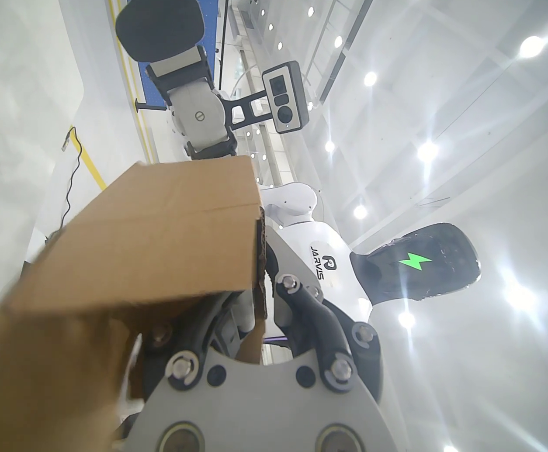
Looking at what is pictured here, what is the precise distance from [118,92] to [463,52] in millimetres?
4814

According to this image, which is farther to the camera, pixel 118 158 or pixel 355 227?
pixel 355 227

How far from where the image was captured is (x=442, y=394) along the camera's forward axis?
10.213ft

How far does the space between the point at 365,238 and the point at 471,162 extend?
7.101 ft

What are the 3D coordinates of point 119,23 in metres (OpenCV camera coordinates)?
(-0.099, -0.130, 0.118)

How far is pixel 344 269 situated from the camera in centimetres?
44.3

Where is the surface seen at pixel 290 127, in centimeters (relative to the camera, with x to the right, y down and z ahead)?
(1.9, -11.2, 23.9)

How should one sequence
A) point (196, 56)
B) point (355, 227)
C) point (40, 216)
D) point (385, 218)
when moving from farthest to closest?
1. point (355, 227)
2. point (385, 218)
3. point (40, 216)
4. point (196, 56)

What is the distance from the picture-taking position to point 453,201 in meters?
3.327

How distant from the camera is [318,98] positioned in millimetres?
5440

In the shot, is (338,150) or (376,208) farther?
(338,150)

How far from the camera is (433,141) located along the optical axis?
3571 mm

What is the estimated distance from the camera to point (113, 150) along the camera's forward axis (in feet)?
6.612

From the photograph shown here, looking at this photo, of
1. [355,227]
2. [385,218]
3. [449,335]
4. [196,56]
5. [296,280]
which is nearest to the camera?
[296,280]

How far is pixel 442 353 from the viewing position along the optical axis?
3.175 m

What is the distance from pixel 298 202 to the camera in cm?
58.7

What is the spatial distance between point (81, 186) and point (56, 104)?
146.1cm

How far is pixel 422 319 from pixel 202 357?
4519 millimetres

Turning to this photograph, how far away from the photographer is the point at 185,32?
142 millimetres

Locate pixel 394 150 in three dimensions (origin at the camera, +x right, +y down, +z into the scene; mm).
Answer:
(2336, -1459, 4106)

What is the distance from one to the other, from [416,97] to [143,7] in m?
4.918

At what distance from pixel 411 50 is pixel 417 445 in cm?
693.3
